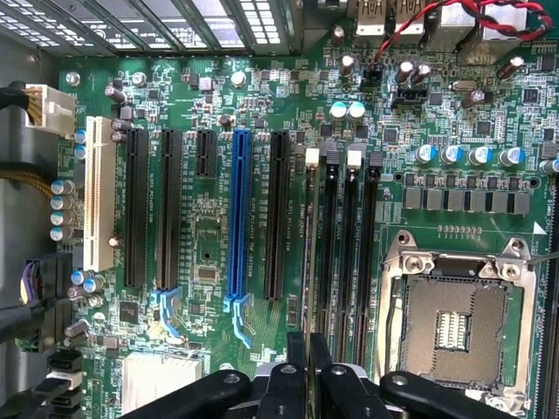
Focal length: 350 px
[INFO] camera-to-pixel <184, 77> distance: 194 mm.
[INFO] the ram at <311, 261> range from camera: 186 mm.
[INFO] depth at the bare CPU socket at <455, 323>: 180 mm.
